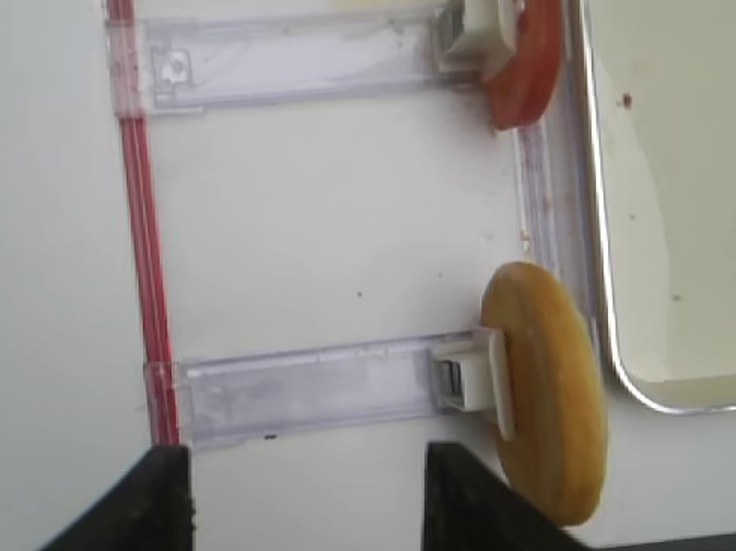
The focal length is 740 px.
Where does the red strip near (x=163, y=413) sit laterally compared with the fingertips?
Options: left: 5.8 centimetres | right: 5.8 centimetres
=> left: 5.8 centimetres
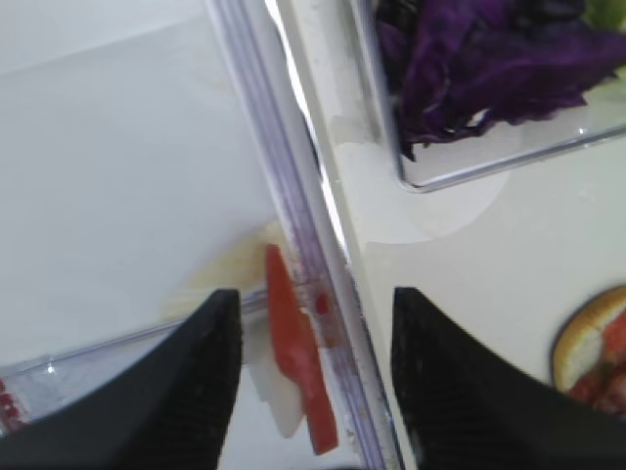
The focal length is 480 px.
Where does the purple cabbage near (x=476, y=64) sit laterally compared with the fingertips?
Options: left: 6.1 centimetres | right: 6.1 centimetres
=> right: 6.1 centimetres
